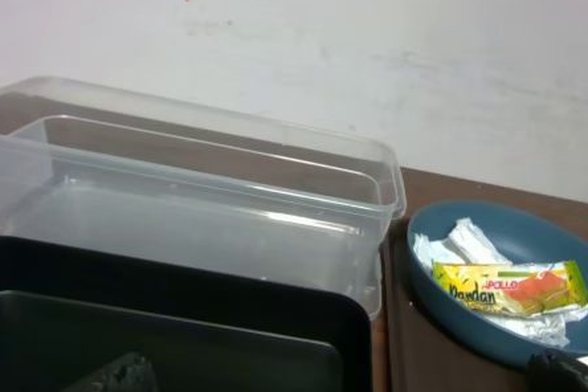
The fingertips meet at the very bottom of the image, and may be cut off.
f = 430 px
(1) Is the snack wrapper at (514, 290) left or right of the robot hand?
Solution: right
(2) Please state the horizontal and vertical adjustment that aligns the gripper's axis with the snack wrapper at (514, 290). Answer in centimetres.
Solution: 15.2 cm to the right, then 14.3 cm down
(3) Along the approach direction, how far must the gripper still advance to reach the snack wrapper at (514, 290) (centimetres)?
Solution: 23.6 cm
